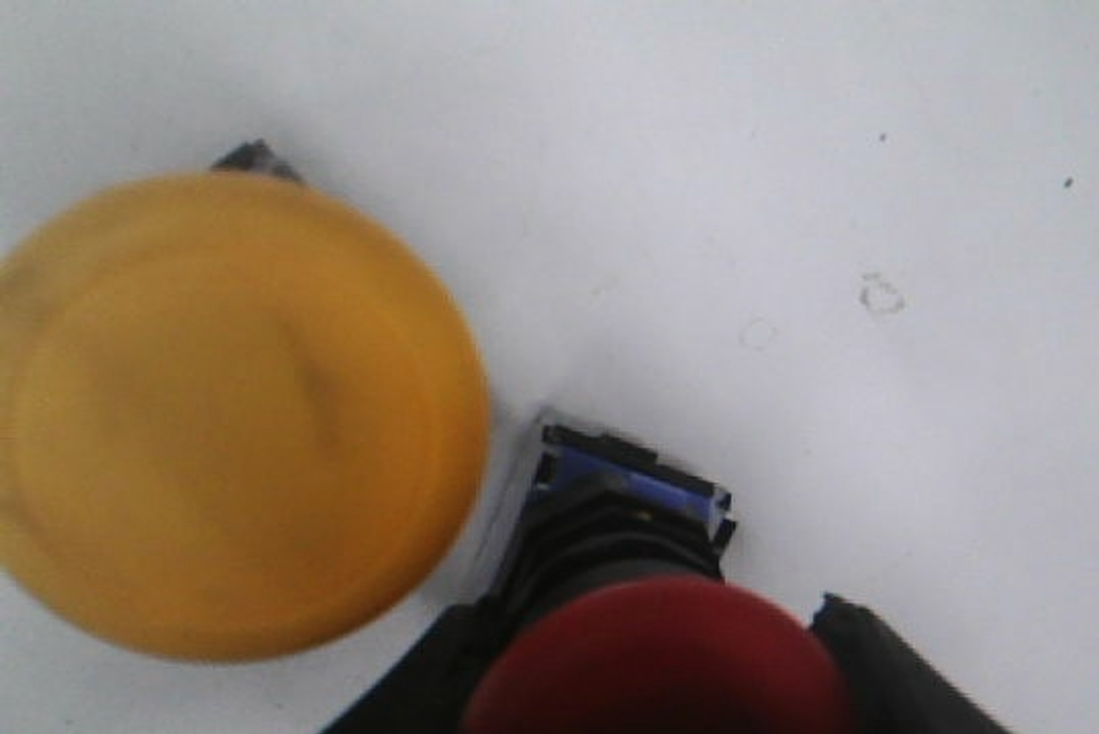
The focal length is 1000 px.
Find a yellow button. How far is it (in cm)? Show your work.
Position in the image: (248, 407)
Edge pixels: (244, 174), (244, 657)
Apparent span = 657 - 174 = 483 px
True span ≈ 3.7 cm
Depth = focal length × true span / apparent span = 1000 × 3.7 / 483 = 7.7 cm
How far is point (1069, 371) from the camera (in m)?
0.19
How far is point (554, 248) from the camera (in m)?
0.15
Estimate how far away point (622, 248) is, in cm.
15.6
